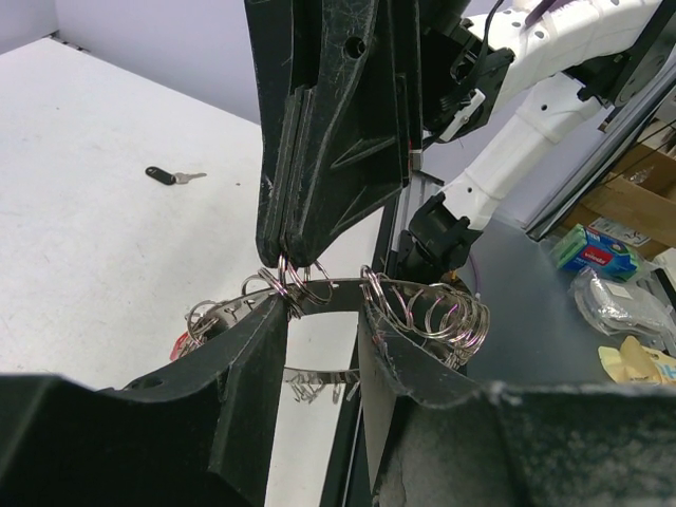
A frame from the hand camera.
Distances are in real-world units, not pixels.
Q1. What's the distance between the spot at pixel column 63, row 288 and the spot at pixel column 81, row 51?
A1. 561 mm.

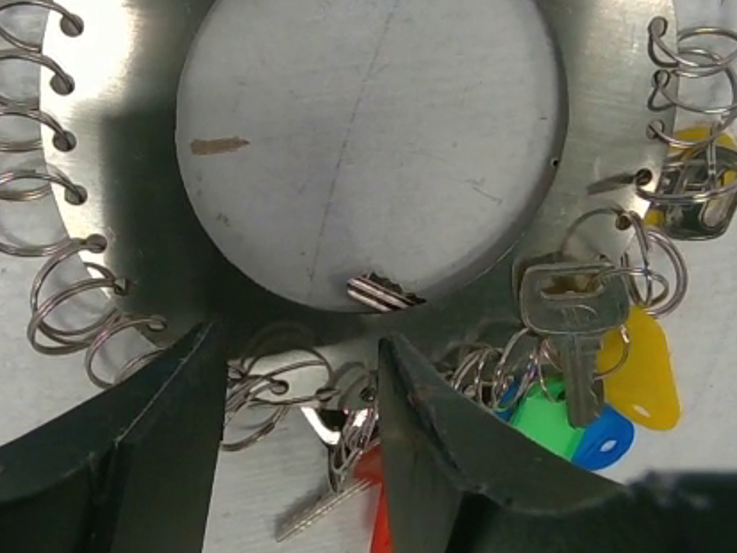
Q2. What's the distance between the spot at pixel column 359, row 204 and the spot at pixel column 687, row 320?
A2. 102 mm.

